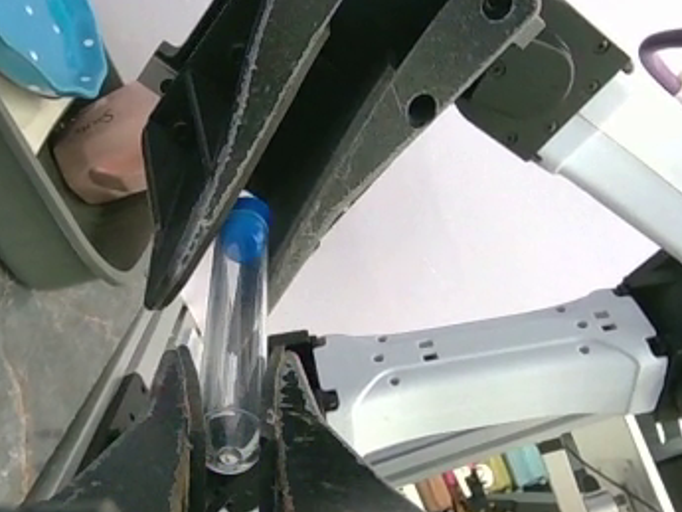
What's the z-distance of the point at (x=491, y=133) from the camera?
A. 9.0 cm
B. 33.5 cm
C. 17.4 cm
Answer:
B
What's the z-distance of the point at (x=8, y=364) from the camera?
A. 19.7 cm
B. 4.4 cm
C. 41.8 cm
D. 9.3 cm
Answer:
C
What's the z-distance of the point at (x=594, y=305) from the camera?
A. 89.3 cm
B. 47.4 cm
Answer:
B
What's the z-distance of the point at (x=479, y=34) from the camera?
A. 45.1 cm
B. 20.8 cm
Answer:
B
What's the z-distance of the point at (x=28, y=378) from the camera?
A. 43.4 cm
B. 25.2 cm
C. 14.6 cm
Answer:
A
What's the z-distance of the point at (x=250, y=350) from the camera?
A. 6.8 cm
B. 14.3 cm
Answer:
B
